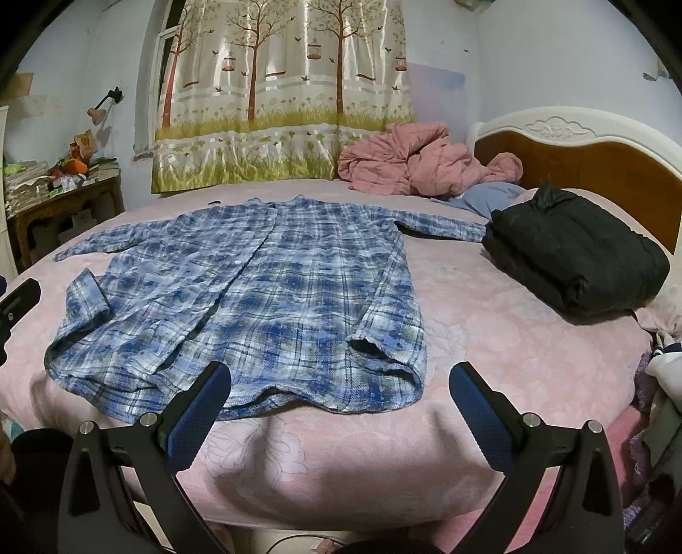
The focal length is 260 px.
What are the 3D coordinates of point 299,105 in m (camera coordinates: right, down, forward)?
(-0.223, -0.977, 1.143)

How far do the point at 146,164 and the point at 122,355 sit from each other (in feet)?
5.981

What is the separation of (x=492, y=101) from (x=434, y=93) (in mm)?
359

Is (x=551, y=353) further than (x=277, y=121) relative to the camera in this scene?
No

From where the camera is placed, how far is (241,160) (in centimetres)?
132.3

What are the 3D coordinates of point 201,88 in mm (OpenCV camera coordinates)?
(-798, -1145, 1011)

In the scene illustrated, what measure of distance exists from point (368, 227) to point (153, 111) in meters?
1.938

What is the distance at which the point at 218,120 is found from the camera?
46.00 inches

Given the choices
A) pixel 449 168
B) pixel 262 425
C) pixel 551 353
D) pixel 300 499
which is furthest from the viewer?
pixel 449 168

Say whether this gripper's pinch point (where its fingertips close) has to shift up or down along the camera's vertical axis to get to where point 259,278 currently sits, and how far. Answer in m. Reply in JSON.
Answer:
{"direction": "up", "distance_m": 0.049}

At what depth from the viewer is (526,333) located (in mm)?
226

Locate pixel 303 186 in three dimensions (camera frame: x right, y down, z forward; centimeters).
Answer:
(-17.6, -47.9, 116.2)

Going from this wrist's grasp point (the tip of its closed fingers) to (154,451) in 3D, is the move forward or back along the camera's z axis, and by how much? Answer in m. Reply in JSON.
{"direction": "back", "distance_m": 0.079}

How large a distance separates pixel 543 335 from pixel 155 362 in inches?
15.07

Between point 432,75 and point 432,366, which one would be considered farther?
point 432,75

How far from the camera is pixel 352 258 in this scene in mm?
400

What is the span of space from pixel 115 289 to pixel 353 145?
1.241 meters

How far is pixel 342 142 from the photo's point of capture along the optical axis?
130.5 cm

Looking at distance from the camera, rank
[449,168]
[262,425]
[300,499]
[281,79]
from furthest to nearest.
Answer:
[281,79] > [449,168] > [262,425] > [300,499]

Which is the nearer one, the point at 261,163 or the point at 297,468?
the point at 297,468

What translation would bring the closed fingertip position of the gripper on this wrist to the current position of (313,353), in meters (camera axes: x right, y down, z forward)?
(-0.024, 0.019, 0.087)

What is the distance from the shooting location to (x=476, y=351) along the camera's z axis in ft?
0.698

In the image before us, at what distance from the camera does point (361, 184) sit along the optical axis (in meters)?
1.108

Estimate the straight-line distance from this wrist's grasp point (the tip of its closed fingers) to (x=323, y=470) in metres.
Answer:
0.075

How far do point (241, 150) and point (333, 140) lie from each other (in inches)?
20.98

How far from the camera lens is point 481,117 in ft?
3.940

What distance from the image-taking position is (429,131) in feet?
3.180
